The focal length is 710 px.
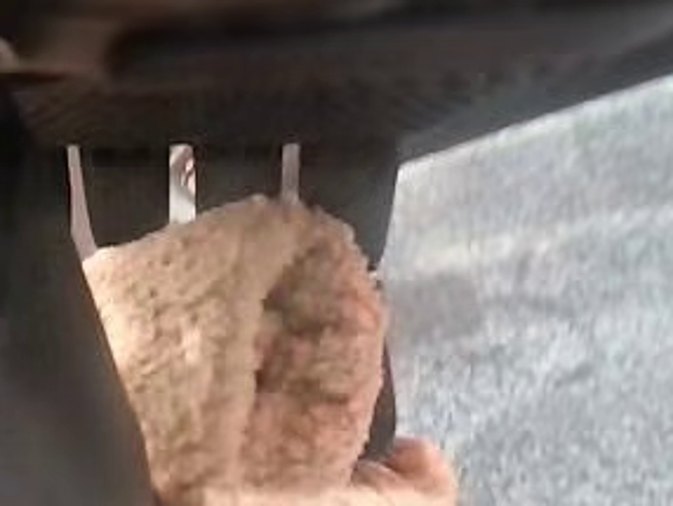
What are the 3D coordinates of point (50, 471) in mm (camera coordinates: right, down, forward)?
(-27, 21, 62)

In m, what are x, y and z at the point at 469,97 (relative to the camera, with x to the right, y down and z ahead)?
(0.012, -0.015, 0.075)

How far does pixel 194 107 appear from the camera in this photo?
72 millimetres

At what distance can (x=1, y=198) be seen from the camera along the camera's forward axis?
0.184 ft

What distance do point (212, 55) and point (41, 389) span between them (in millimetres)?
33

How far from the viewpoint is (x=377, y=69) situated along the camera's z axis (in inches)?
2.57

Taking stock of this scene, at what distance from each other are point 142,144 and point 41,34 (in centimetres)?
2.4

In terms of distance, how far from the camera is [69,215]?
7.0 centimetres

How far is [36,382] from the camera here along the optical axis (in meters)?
0.059

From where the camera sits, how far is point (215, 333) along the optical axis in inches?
3.04

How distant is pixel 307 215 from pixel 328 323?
0.012m

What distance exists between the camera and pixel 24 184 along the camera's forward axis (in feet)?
0.197

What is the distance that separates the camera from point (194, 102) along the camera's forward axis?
2.76 inches

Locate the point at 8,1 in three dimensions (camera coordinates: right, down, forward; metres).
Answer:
(-0.024, -0.019, 0.051)

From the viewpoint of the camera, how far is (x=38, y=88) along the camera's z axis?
0.212ft
